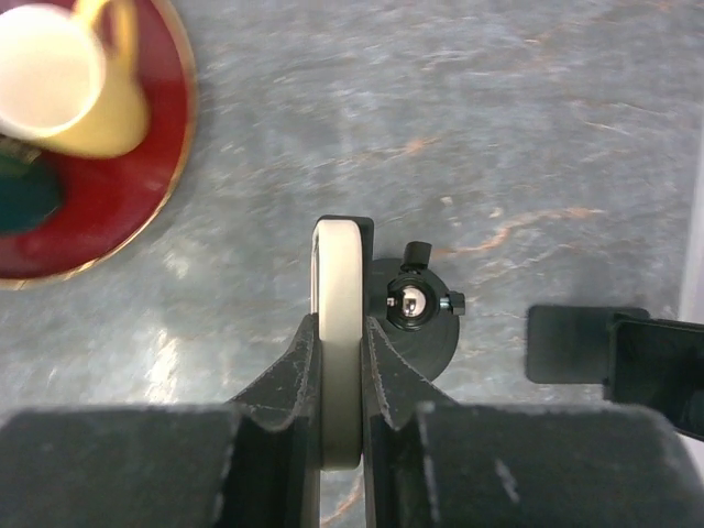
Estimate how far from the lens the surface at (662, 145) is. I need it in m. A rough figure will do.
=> It's roughly 0.40 metres from the lens.
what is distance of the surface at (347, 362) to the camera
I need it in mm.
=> It's roughly 114 millimetres from the lens.
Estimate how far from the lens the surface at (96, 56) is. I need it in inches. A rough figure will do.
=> 11 inches from the camera.
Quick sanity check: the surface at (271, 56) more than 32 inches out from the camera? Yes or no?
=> No
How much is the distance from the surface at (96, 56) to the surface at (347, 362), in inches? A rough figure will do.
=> Best guess: 11 inches.
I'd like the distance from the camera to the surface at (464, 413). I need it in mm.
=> 34 millimetres from the camera.
